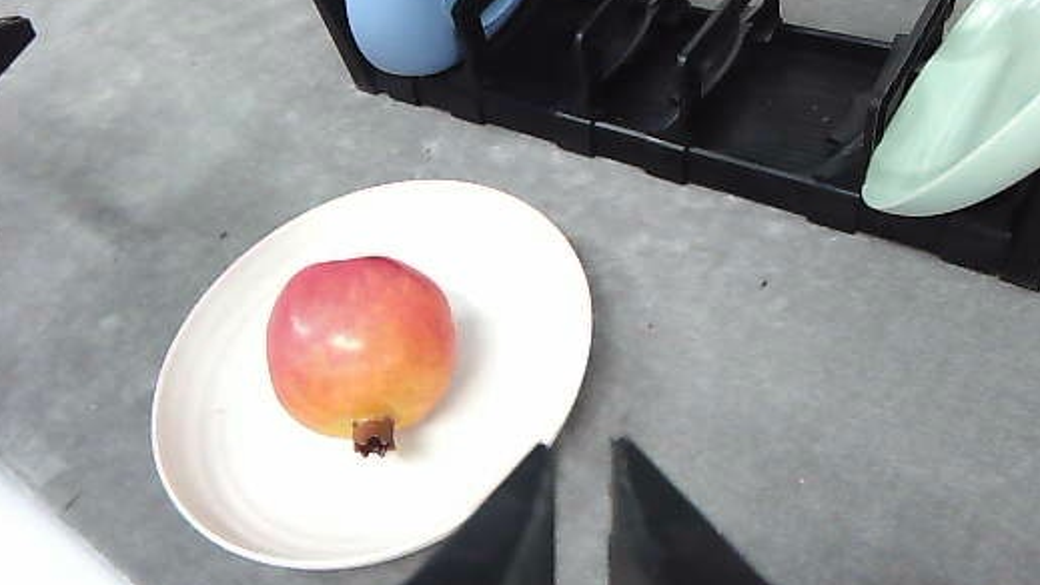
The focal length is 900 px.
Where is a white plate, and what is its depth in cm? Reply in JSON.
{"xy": [279, 493], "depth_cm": 38.6}
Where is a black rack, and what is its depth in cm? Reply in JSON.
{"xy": [734, 99], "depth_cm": 49.3}
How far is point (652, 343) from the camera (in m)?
0.411
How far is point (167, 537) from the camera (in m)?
0.392
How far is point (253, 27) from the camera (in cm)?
64.4
